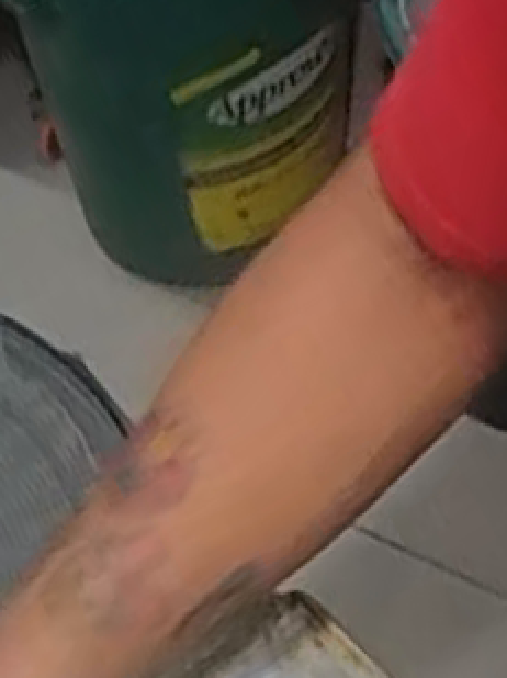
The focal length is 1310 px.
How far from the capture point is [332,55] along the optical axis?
1.52 meters

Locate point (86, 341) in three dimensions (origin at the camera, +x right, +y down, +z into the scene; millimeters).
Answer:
(-235, 4, 1854)

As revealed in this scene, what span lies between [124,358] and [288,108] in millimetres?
503

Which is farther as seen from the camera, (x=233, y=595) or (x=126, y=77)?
(x=126, y=77)

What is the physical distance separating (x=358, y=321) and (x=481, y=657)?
1058 mm

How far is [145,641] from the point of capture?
1.455 ft

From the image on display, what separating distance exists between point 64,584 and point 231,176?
1141 millimetres

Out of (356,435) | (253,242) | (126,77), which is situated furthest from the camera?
(253,242)

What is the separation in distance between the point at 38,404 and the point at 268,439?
78.6 cm

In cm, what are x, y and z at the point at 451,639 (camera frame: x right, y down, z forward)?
(21.8, 33.2, 143.4)

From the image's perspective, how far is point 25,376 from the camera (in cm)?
120.5

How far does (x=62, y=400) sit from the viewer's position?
1230 mm

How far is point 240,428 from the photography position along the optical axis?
0.45 m

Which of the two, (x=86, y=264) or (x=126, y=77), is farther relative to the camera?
(x=86, y=264)

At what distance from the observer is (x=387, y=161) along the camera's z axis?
435 millimetres

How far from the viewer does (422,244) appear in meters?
0.44

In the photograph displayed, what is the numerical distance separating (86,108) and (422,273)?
3.439ft

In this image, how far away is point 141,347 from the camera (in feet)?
6.17

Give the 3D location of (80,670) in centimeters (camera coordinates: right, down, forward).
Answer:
(-5.8, 11.0, 43.4)

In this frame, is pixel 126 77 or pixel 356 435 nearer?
pixel 356 435

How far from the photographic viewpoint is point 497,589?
57.09 inches

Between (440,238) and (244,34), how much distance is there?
1.05 meters

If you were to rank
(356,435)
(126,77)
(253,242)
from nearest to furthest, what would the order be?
(356,435) < (126,77) < (253,242)
